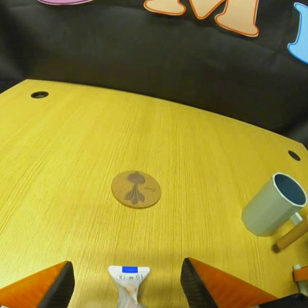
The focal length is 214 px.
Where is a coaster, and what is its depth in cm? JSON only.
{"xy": [136, 189], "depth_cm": 37.7}
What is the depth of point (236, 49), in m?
0.50
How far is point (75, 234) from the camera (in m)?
0.29
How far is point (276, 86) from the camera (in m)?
0.54
